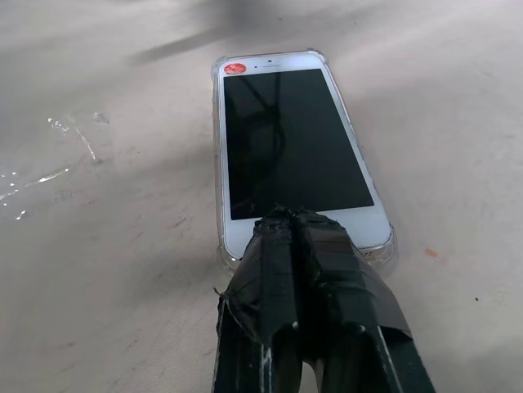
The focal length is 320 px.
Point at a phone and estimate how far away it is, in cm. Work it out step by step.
Position in the image: (313, 151)
Edge pixels: (215, 162), (362, 157)
Apparent span = sqrt((362 - 215)**2 + (162 - 157)**2) = 147 px
Actual span ~ 5.8 cm
Depth = focal length * actual span / apparent span = 320 * 5.8 / 147 = 12.6 cm
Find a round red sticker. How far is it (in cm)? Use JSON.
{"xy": [231, 69], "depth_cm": 16.5}
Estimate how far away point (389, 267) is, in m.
0.103
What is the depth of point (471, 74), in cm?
15.9
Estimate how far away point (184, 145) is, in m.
0.140
